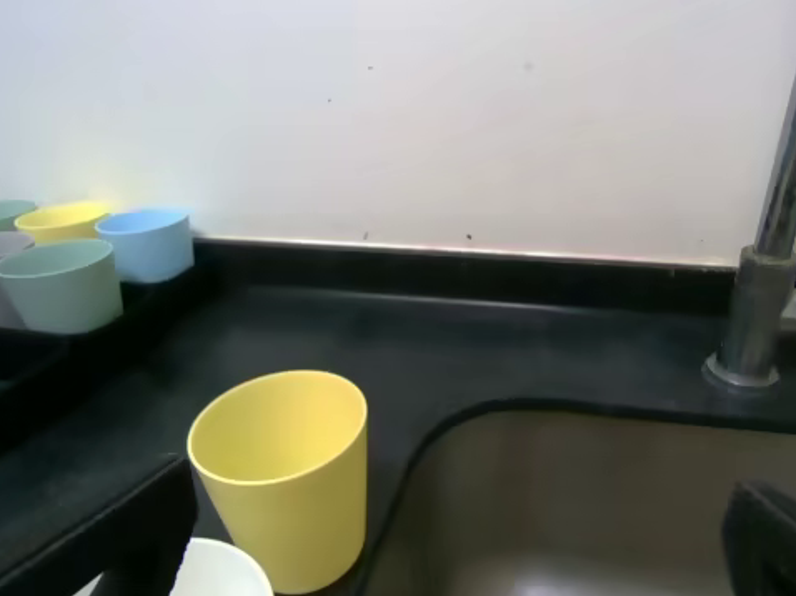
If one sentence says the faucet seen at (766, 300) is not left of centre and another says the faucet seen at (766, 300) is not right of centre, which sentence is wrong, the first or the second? the second
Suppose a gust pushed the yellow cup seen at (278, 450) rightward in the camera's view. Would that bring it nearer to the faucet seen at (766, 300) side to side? yes
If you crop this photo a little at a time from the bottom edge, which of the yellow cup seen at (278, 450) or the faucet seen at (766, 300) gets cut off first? the yellow cup
